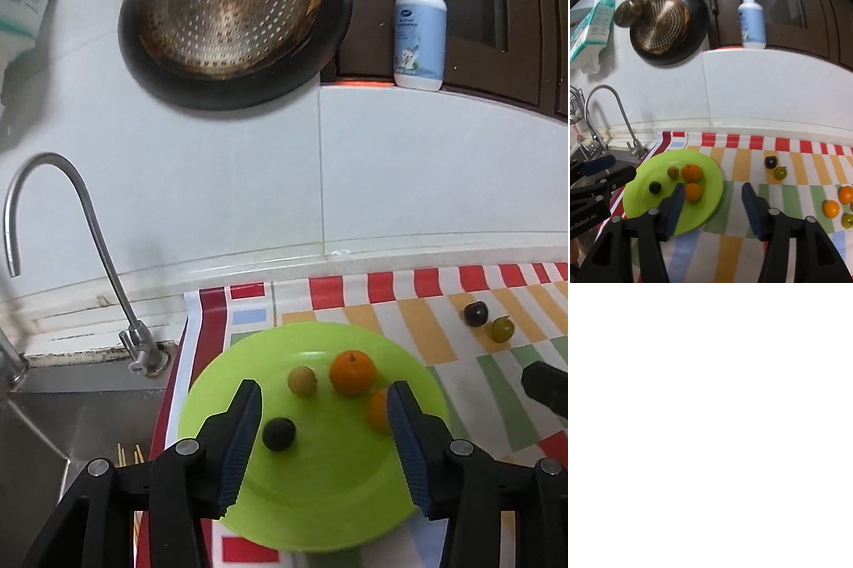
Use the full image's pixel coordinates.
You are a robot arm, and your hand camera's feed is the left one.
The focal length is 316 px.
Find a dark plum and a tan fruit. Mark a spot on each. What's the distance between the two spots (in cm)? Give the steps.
Dark plum: at (279, 434), depth ≈ 22.3 cm
Tan fruit: at (302, 381), depth ≈ 26.1 cm
Gap in the image plane ≈ 3.6 cm
Depth gap = 26.1 − 22.3 = 3.8 cm
Distance = √(gap in the image plane² + depth gap²) = √(3.6² + 3.8²) = 5.2 cm
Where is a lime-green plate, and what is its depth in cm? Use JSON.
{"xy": [307, 503], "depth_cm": 19.4}
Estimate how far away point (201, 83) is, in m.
0.22
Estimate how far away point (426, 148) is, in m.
0.32
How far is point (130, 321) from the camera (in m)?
0.29
